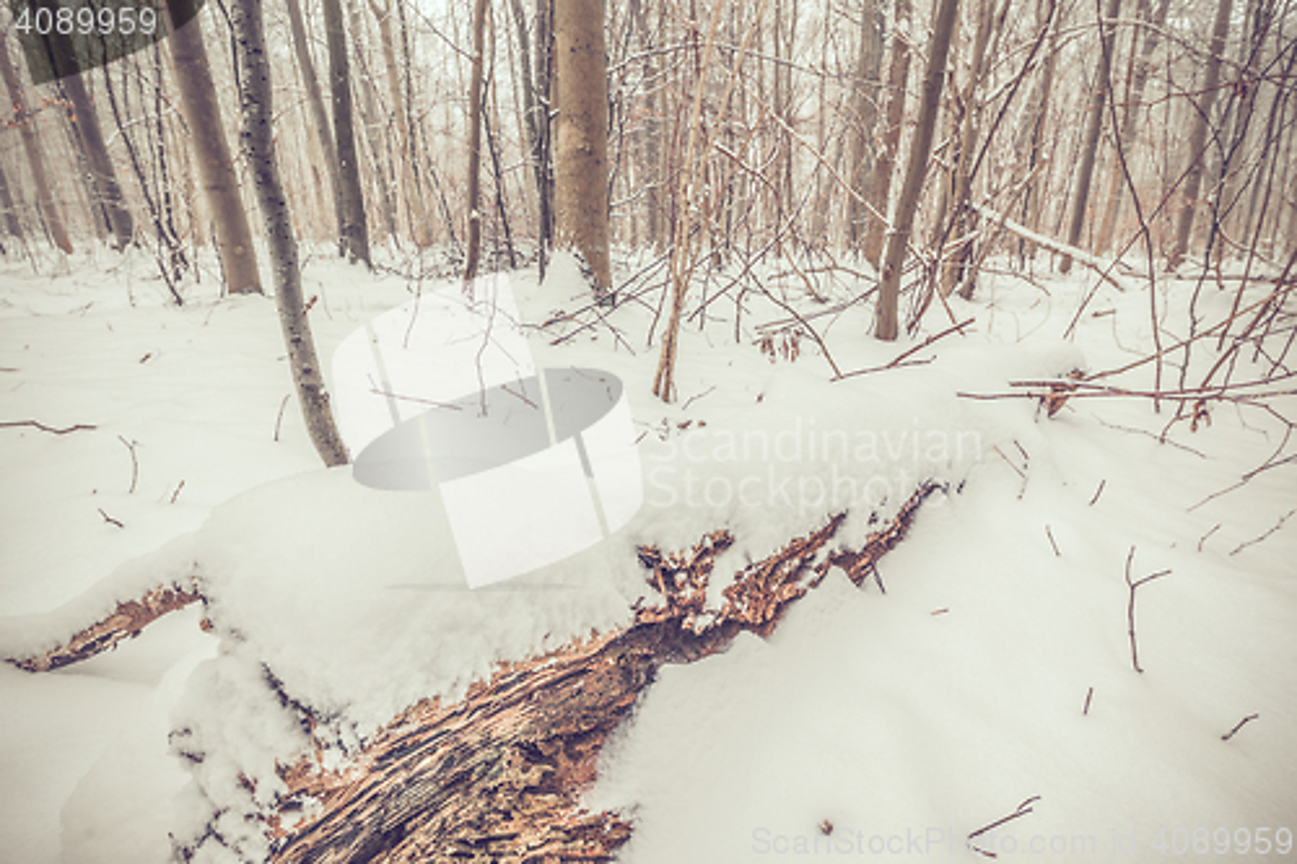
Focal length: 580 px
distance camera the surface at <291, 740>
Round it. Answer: 84cm
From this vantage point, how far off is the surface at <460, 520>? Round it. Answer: 98cm
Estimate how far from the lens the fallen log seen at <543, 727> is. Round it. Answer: 102cm
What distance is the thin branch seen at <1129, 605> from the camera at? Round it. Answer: 120cm
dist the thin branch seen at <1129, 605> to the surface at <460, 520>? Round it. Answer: 135cm
